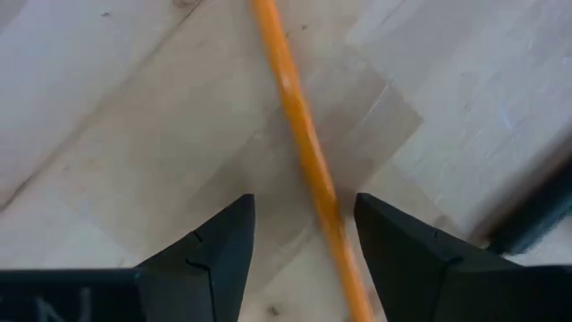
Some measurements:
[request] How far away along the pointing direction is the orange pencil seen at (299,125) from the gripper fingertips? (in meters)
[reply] Roughly 0.005m.
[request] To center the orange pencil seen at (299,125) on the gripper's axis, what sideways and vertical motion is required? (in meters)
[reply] Left: 0.005m and up: 0.031m.
